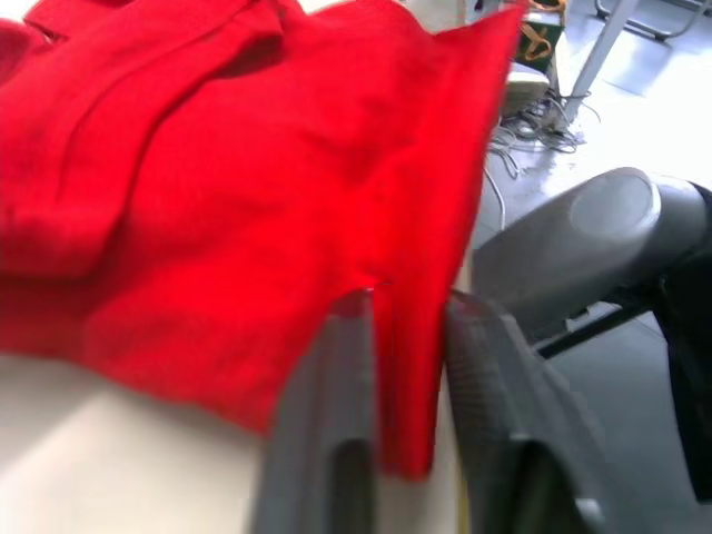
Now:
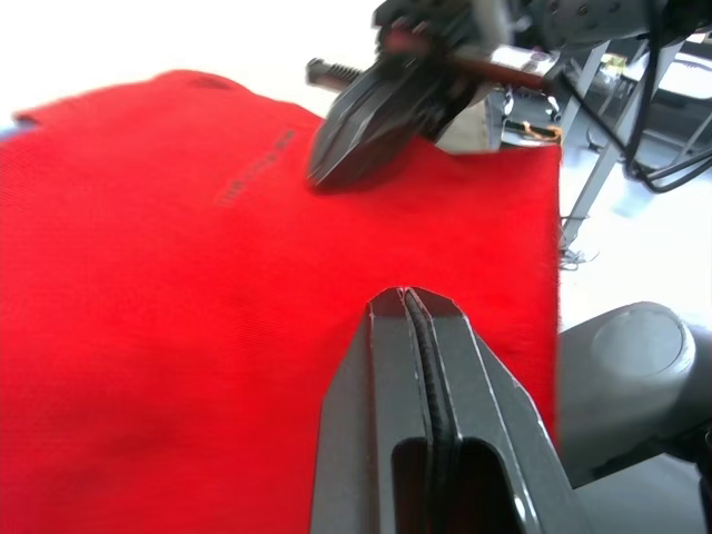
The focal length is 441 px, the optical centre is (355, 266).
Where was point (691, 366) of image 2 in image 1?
[656, 221]
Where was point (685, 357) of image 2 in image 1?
[651, 213]
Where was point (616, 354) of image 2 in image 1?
[592, 216]
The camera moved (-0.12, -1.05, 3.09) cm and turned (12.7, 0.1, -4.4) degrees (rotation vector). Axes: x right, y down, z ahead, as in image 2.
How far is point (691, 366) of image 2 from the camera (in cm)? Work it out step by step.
Same point in image 1: (656, 221)
Lens distortion: too large to triangulate
Estimated depth ≈ 27.1 cm
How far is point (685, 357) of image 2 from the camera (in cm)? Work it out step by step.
Same point in image 1: (651, 213)
Lens distortion: too large to triangulate
Estimated depth ≈ 27.3 cm
